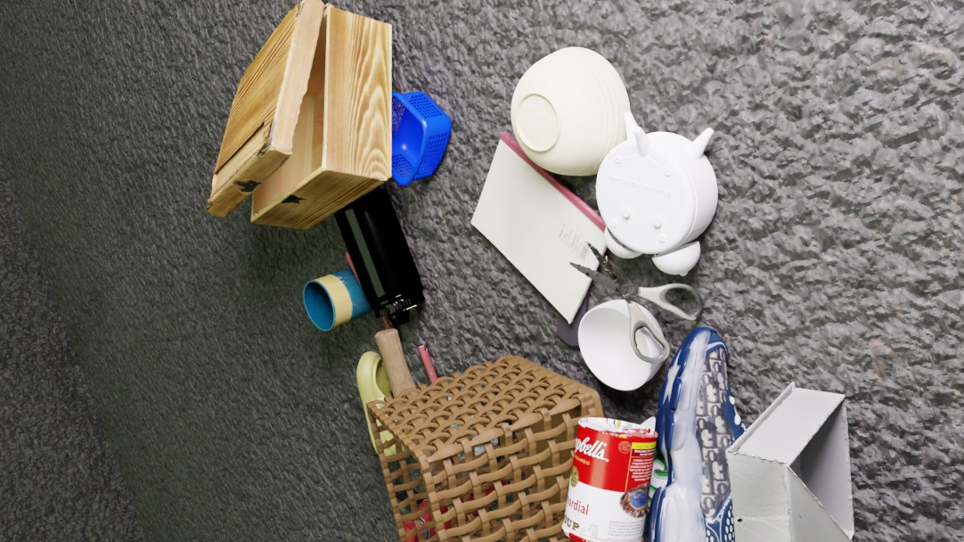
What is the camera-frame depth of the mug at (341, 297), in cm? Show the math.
Edge pixels: (306, 312), (361, 287)
Real span across the line of sight ~ 9.7 cm
Span in the image = sqrt((361 - 306)**2 + (312 - 287)**2) = 60 px
Focal length ~ 820 px
Depth = focal length * real span / span in the image = 820 * 9.7 / 60 = 132.6 cm
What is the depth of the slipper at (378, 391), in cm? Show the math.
Edge pixels: (366, 351), (389, 453)
Real span across the line of sight ~ 16.9 cm
Span in the image = sqrt((389 - 366)**2 + (453 - 351)**2) = 105 px
Depth = focal length * real span / span in the image = 820 * 16.9 / 105 = 132.0 cm
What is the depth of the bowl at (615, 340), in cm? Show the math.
Edge pixels: (619, 299), (619, 390)
Real span across the line of sight ~ 10.7 cm
Span in the image = 390 - 299 = 91 px
Depth = focal length * real span / span in the image = 820 * 10.7 / 91 = 96.4 cm
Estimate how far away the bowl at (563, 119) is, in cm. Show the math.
Edge pixels: (570, 46), (570, 176)
Real span across the line of sight ~ 14.7 cm
Span in the image = 176 - 46 = 130 px
Depth = focal length * real span / span in the image = 820 * 14.7 / 130 = 92.7 cm
